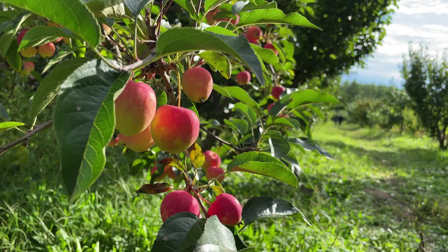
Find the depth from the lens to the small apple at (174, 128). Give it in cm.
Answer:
31.0 cm
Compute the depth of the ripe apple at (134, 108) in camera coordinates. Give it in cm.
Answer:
27.8 cm
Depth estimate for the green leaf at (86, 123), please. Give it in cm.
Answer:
23.6 cm
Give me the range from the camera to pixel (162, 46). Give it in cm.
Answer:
26.2 cm
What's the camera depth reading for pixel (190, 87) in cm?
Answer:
37.3 cm
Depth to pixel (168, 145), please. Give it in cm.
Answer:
31.3 cm
